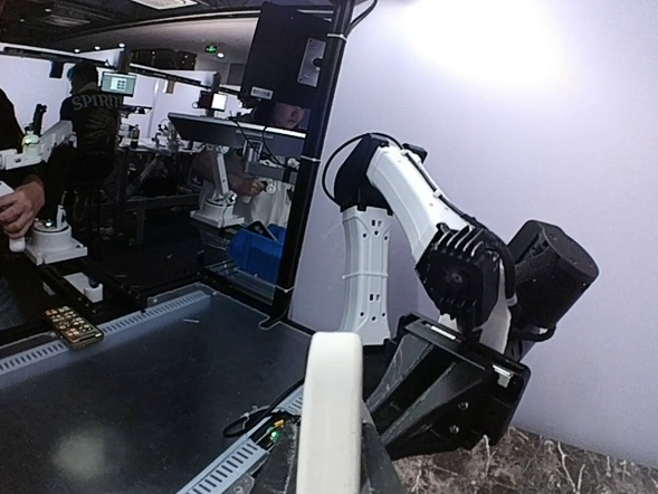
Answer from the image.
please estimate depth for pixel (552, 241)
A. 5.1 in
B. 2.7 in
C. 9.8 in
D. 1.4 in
C. 9.8 in
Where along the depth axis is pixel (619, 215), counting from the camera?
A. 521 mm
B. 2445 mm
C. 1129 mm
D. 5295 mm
A. 521 mm
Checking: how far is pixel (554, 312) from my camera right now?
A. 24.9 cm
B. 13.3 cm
A. 24.9 cm
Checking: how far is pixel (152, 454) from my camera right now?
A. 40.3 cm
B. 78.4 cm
A. 40.3 cm
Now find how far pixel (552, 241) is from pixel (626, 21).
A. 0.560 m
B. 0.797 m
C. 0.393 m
A. 0.560 m
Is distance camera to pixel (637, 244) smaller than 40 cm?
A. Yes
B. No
B. No
